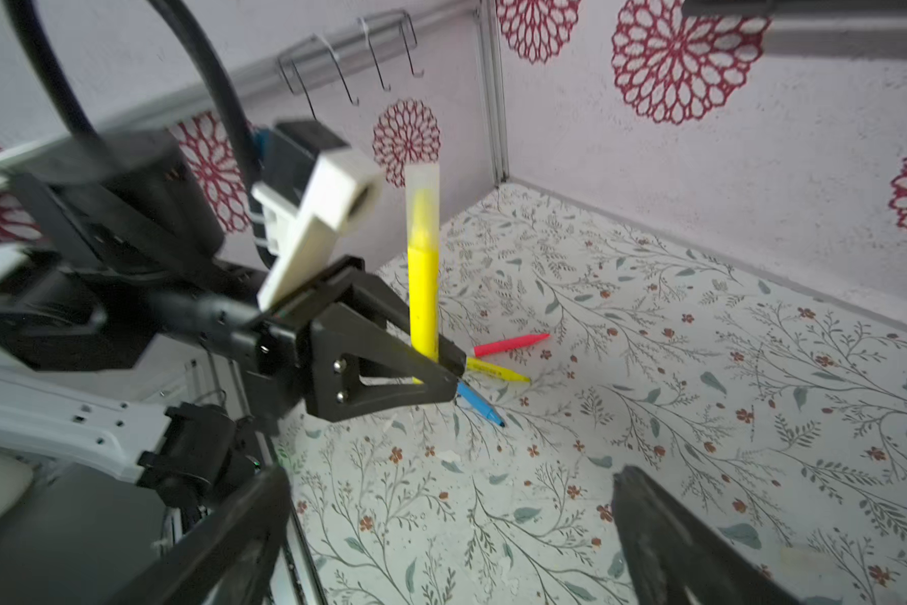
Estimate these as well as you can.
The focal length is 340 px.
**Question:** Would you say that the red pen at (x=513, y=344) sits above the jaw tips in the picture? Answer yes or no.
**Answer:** Yes

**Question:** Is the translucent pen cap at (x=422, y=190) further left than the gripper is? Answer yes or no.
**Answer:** Yes

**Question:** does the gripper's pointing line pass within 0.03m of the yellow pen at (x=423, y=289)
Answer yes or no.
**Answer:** Yes

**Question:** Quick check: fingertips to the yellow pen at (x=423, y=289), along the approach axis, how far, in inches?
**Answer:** 3.4

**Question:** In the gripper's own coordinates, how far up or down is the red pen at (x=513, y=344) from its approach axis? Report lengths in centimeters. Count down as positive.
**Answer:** 21.7

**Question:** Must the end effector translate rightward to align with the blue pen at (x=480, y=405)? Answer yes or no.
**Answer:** Yes

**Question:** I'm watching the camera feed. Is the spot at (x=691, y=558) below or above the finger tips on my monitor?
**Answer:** Below

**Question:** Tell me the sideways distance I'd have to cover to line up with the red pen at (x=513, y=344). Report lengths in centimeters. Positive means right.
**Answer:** 9.7

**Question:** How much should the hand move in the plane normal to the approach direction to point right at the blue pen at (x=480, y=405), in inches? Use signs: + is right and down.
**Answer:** 1.6, 9.9

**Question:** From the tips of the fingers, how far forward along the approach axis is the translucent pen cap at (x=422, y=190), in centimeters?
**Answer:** 9.0

